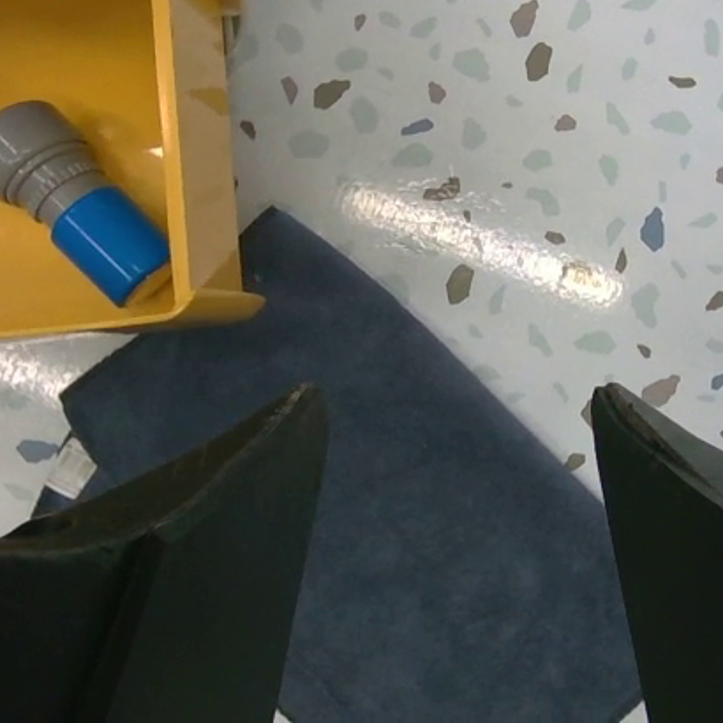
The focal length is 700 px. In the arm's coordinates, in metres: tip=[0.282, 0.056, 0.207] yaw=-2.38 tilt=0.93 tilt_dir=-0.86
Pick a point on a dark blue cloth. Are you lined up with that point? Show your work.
Dark blue cloth: pixel (417, 549)
Going straight down, the gripper lands at: (434, 366)
Offset right in the image: about -0.008 m
Offset up in the image: about -0.088 m
Image right, in the arm's axes = (cos(yaw), sin(yaw)) = (cos(-2.38), sin(-2.38)) = (-0.724, -0.690)
Image up, in the arm's axes = (-sin(yaw), cos(yaw)) = (0.690, -0.724)
Move = offset right * image right + offset up * image up = -0.008 * (-0.724, -0.690) + (-0.088) * (0.690, -0.724) = (-0.055, 0.069) m
Goal = tip + move = (0.282, 0.056) + (-0.055, 0.069) = (0.227, 0.125) m
Length of the move = sqrt((-0.055)^2 + 0.069^2) = 0.088 m
Lined up (within 0.02 m)? 0.088 >= 0.02, so no
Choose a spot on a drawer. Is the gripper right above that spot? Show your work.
Drawer: pixel (184, 104)
Going straight down, the gripper lands at: (434, 366)
Offset right in the image: about -0.072 m
Offset up in the image: about 0.074 m
Image right, in the arm's axes = (cos(yaw), sin(yaw)) = (cos(-2.38), sin(-2.38)) = (-0.724, -0.690)
Image up, in the arm's axes = (-sin(yaw), cos(yaw)) = (0.690, -0.724)
Move = offset right * image right + offset up * image up = -0.072 * (-0.724, -0.690) + 0.074 * (0.690, -0.724) = (0.103, -0.004) m
Goal = tip + move = (0.282, 0.056) + (0.103, -0.004) = (0.385, 0.052) m
Length of the move = sqrt(0.103^2 + (-0.004)^2) = 0.103 m
Lined up (within 0.02 m)? 0.103 >= 0.02, so no
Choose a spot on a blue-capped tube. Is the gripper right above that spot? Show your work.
Blue-capped tube: pixel (71, 205)
Going straight down, the gripper lands at: (434, 366)
Offset right in the image: about -0.122 m
Offset up in the image: about 0.055 m
Image right, in the arm's axes = (cos(yaw), sin(yaw)) = (cos(-2.38), sin(-2.38)) = (-0.724, -0.690)
Image up, in the arm's axes = (-sin(yaw), cos(yaw)) = (0.690, -0.724)
Move = offset right * image right + offset up * image up = -0.122 * (-0.724, -0.690) + 0.055 * (0.690, -0.724) = (0.126, 0.044) m
Goal = tip + move = (0.282, 0.056) + (0.126, 0.044) = (0.408, 0.100) m
Length of the move = sqrt(0.126^2 + 0.044^2) = 0.133 m
Lined up (within 0.02 m)? 0.133 >= 0.02, so no
